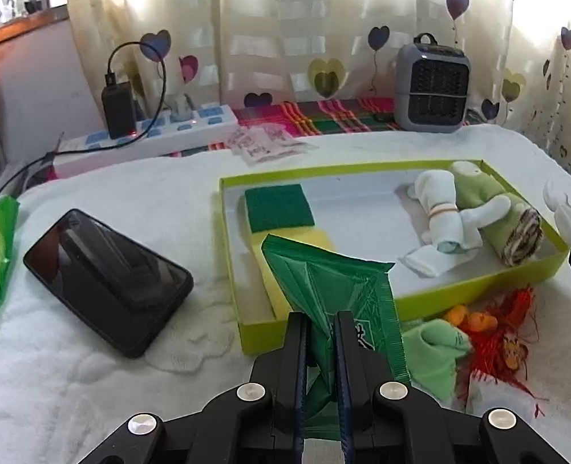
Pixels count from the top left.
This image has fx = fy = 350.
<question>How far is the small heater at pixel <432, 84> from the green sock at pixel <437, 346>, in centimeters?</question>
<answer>39.1 cm</answer>
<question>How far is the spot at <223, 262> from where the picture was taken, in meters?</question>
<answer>0.269 m</answer>
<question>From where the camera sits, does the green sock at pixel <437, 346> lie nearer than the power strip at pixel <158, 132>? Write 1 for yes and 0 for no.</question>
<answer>1</answer>
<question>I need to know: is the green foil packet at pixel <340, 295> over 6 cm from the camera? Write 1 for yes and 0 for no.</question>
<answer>1</answer>
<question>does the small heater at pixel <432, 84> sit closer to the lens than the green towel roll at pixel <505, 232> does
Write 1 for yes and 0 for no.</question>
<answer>0</answer>
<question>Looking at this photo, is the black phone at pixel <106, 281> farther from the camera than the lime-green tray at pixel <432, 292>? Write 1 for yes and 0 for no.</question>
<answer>1</answer>
